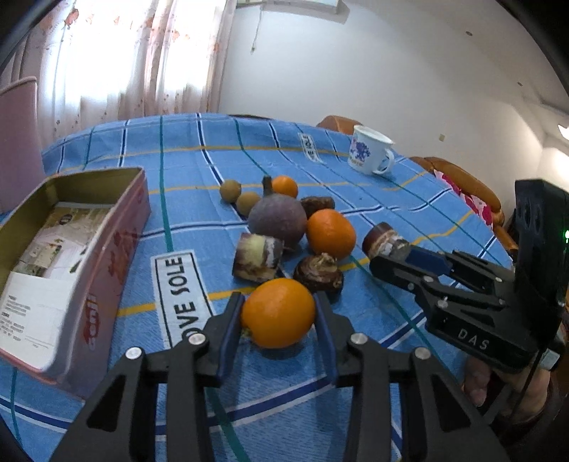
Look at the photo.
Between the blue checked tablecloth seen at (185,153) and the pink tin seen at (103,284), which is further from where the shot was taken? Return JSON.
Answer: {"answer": "blue checked tablecloth"}
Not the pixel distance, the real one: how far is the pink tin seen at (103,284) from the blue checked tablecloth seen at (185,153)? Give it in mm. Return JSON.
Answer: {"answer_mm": 303}
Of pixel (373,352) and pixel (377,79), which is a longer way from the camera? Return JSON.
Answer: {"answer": "pixel (377,79)"}
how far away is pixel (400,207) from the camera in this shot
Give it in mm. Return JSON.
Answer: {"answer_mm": 332}
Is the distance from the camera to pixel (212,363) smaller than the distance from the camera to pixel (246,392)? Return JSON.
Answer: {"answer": true}
